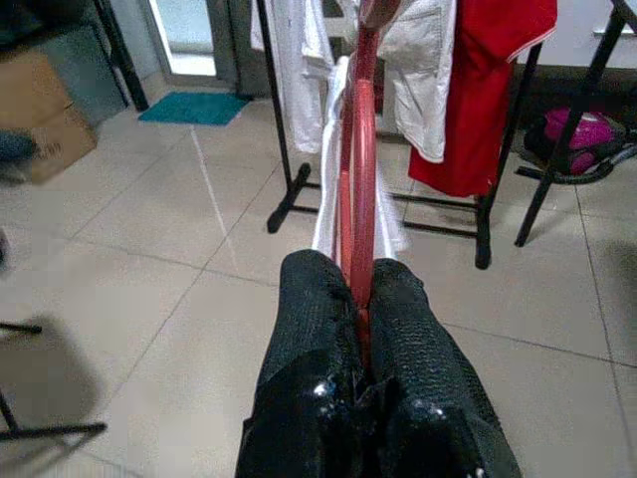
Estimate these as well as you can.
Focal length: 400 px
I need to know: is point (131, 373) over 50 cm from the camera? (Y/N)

Y

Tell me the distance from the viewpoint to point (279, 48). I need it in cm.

101.1

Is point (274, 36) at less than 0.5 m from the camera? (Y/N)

N

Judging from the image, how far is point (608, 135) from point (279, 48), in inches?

42.2

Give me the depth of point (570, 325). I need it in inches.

37.1

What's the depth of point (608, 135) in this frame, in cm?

126.8

